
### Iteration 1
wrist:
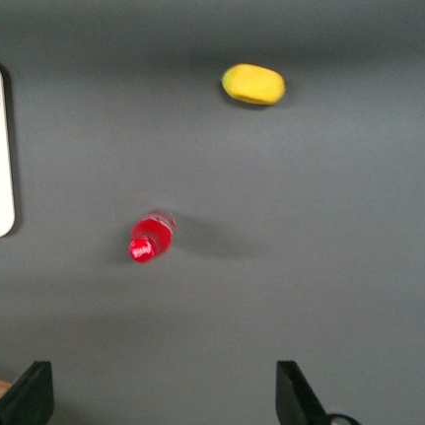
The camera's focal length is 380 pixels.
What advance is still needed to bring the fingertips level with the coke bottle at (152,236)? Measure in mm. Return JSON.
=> {"value_mm": 272}

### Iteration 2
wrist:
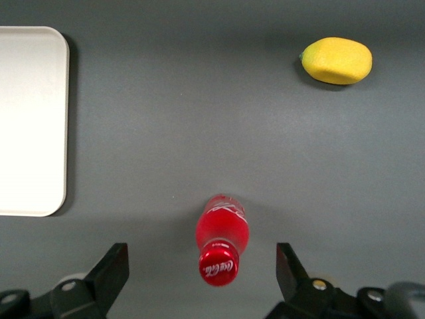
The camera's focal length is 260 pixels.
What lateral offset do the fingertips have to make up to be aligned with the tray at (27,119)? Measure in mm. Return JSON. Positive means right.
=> {"right_mm": -263}
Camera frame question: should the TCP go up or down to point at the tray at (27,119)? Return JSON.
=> {"value": "up"}
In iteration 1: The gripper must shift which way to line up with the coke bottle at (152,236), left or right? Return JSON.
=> {"value": "left"}
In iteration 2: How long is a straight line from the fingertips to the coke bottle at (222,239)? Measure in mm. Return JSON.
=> {"value_mm": 28}
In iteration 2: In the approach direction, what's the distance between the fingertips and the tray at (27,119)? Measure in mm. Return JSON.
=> {"value_mm": 221}
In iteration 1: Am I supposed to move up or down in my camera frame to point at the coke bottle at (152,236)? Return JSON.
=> {"value": "up"}
